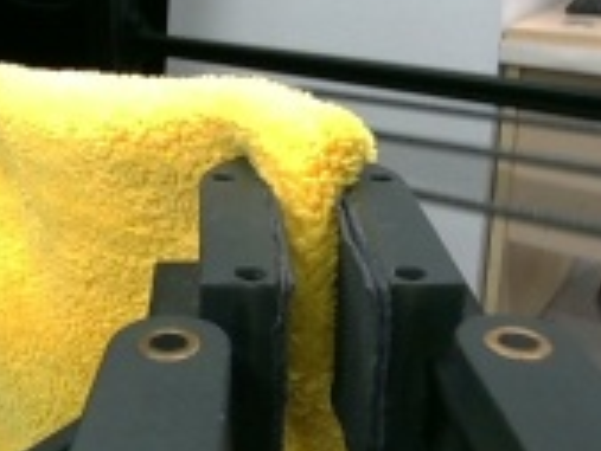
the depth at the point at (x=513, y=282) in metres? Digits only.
1.66

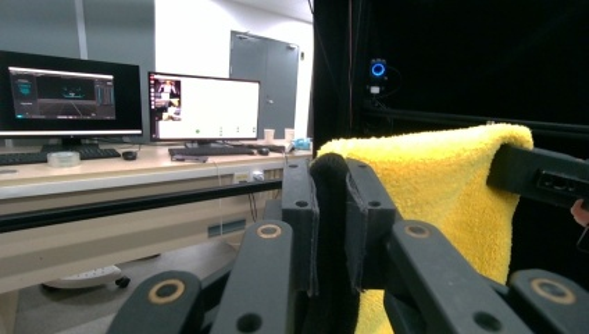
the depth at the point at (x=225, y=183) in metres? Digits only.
1.45

